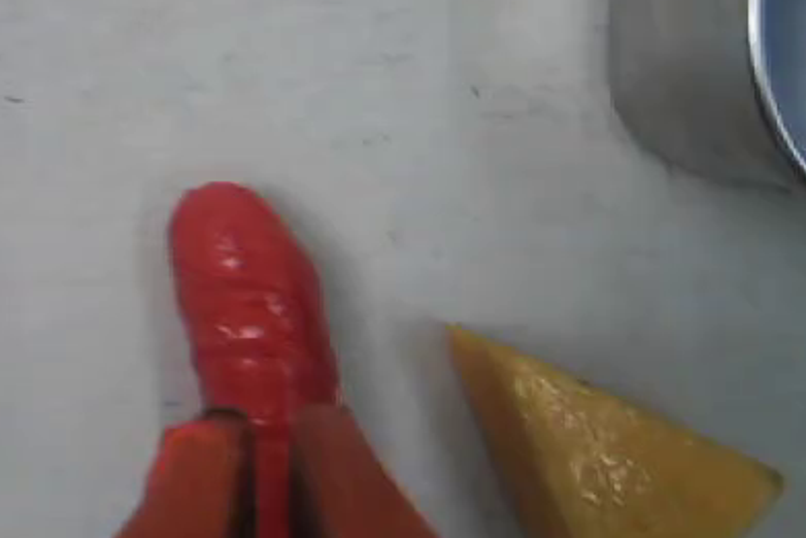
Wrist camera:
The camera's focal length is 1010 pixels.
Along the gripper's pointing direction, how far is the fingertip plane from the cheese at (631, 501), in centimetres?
6.7
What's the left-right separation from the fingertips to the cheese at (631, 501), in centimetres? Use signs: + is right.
7.1
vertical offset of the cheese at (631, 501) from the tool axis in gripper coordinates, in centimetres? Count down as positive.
5.0
